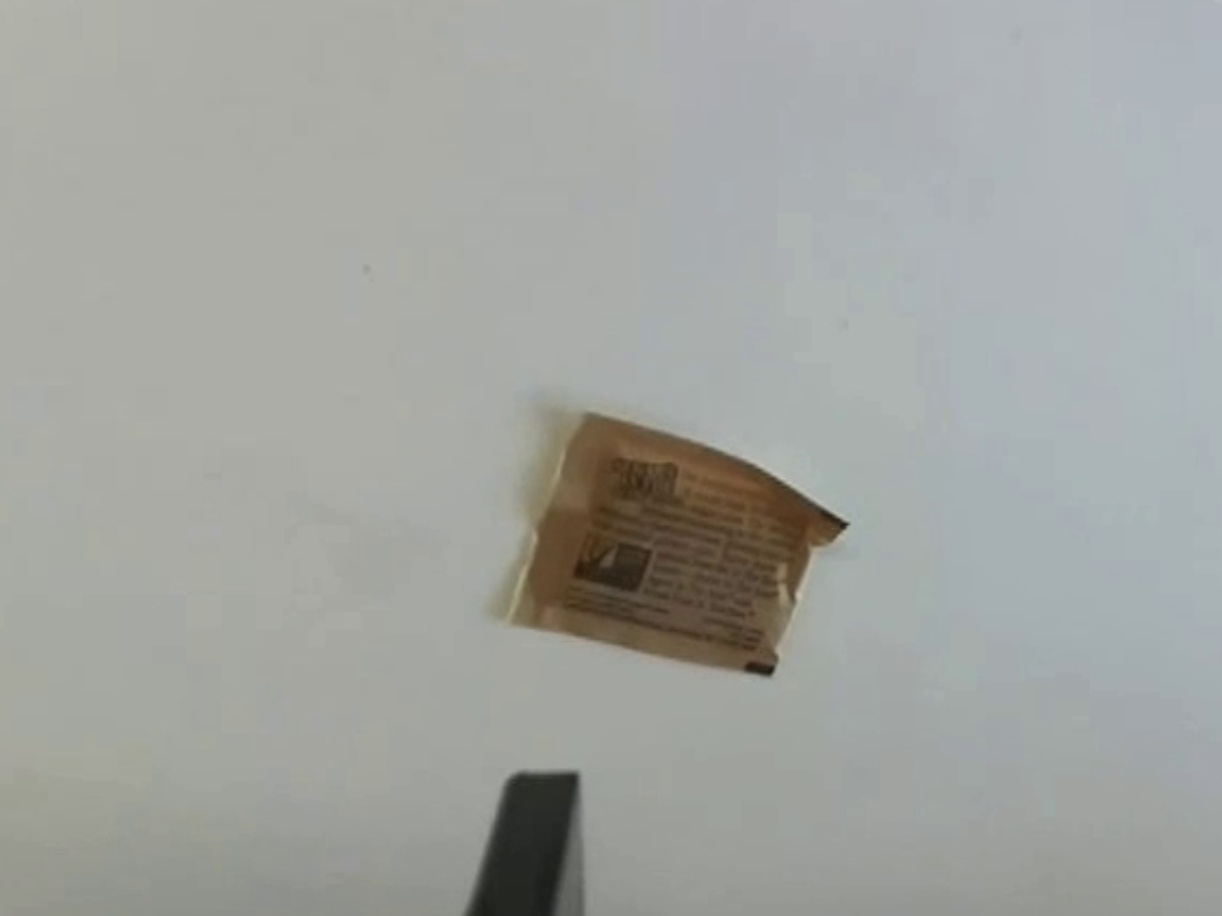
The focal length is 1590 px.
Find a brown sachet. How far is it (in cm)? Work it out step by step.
Pixel: (673, 532)
Endpoints: (544, 513), (798, 594)
Size in the image = √((798 - 544)² + (594 - 513)²) = 267 px
Actual size ≈ 6.0 cm
Depth = focal length × actual size / size in the image = 1590 × 6.0 / 267 = 35.7 cm
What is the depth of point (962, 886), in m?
0.41
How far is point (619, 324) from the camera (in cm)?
31.6
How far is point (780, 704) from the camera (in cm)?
36.7
